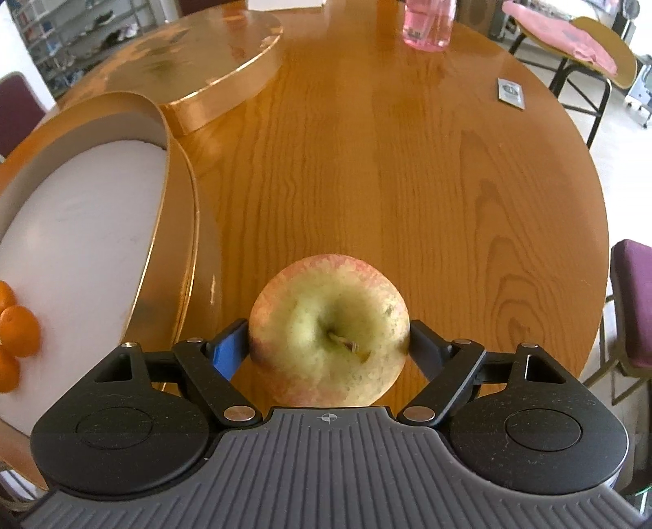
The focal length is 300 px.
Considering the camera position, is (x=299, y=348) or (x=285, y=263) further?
(x=285, y=263)

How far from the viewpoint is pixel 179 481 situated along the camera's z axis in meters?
0.04

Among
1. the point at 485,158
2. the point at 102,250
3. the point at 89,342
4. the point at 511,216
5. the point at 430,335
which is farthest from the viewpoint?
the point at 485,158

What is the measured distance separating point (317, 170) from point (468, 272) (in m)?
0.15

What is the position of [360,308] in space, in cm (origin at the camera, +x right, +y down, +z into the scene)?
(1.0, 2.0, 11.7)

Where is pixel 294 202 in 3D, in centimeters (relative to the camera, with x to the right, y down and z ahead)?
(-3.1, -4.3, 23.5)

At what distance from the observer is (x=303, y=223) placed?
22.7cm

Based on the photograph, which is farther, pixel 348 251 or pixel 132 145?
pixel 132 145

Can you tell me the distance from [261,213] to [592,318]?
29.4cm

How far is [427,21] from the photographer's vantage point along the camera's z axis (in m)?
0.33

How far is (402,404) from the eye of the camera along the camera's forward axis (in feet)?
0.54

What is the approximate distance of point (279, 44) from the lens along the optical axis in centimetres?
31.2

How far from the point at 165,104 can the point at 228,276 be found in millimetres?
195

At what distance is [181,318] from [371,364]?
0.10 meters

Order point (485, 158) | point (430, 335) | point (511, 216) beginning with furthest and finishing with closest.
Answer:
point (485, 158) → point (511, 216) → point (430, 335)

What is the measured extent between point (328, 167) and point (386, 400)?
0.19m

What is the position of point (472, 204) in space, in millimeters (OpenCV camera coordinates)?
(116, -44, 234)

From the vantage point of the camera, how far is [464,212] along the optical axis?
0.23 metres

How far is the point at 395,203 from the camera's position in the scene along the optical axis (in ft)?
0.77

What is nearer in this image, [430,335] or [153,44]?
[430,335]

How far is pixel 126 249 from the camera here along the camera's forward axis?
0.652ft

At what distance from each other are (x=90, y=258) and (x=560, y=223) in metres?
0.42

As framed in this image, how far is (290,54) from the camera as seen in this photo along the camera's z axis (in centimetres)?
35.7
